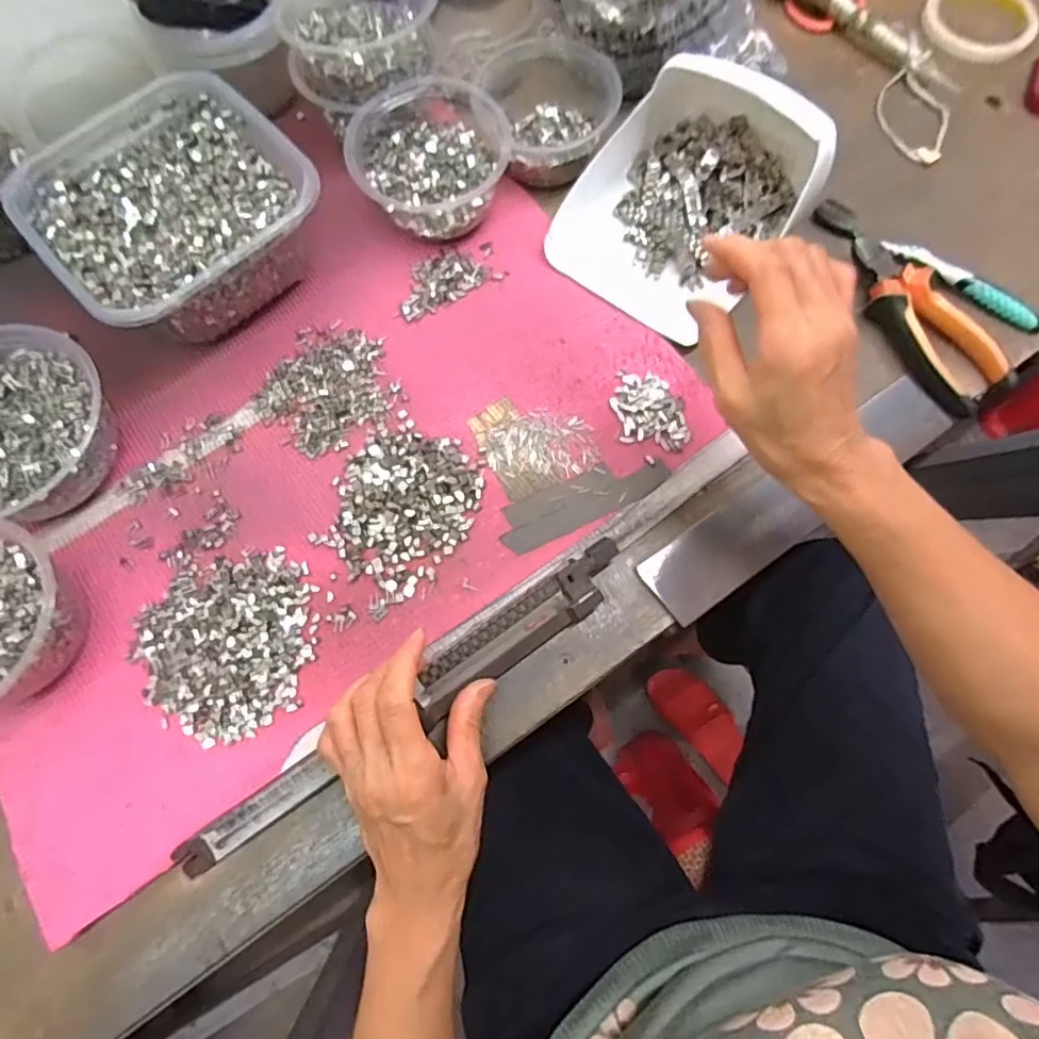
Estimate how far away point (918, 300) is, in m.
0.443
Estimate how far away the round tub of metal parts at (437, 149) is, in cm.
46.6
